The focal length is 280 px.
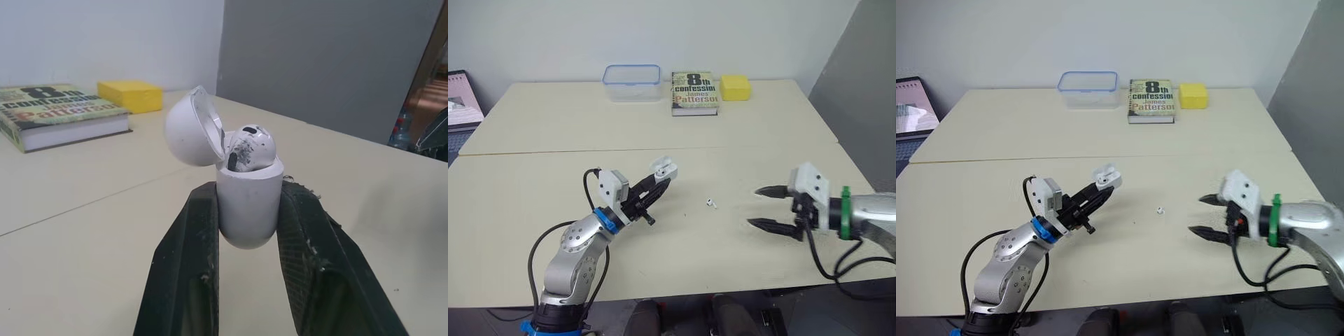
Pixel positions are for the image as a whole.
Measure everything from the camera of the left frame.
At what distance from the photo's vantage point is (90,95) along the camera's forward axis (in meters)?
0.536

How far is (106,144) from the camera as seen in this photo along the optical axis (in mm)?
427

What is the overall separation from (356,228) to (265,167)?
0.261m

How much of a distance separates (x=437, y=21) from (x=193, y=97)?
0.785 m

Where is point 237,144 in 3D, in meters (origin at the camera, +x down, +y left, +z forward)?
(-0.007, -0.003, 0.077)

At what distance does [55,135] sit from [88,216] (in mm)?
195

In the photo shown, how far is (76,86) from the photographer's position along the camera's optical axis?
57.7 cm

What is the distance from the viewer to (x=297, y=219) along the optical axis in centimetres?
7.0

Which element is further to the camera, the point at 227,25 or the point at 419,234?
the point at 227,25

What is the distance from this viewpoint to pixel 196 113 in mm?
72

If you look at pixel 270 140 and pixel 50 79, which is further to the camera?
pixel 50 79

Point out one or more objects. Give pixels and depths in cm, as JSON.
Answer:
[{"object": "lid", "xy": [193, 125], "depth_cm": 7.2}, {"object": "case", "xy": [249, 210], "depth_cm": 7.7}]

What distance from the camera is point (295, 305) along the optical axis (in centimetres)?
7.0

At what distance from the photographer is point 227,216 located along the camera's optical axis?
0.081 meters

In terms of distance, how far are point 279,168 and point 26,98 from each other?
1.756 feet

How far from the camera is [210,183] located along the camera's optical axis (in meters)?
0.088

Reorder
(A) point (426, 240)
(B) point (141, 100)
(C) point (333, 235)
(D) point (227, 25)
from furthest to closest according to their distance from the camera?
(D) point (227, 25), (B) point (141, 100), (A) point (426, 240), (C) point (333, 235)

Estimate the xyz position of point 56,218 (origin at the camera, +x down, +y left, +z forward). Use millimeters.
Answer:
(47, 158, 254)
